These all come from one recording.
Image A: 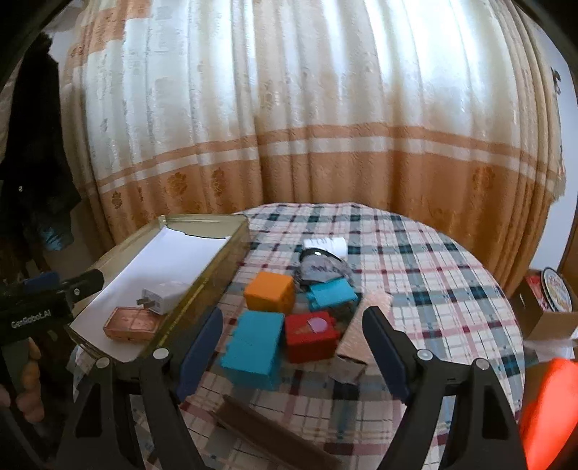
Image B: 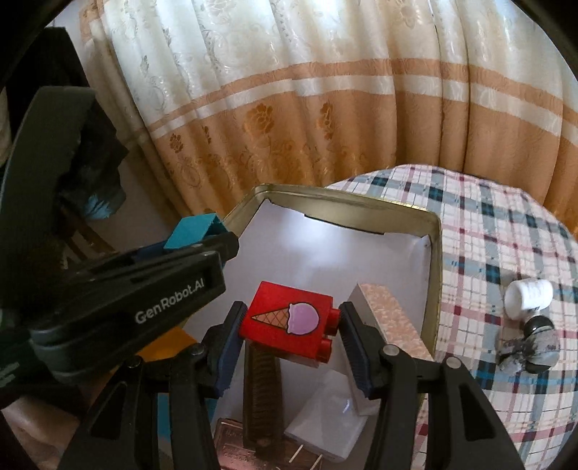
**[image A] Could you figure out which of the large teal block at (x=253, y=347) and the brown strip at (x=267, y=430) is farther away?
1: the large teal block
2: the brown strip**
1

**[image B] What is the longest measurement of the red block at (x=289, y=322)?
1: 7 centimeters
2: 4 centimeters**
2

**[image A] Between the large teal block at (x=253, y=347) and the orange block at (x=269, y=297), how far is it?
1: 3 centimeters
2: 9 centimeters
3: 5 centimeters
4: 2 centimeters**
3

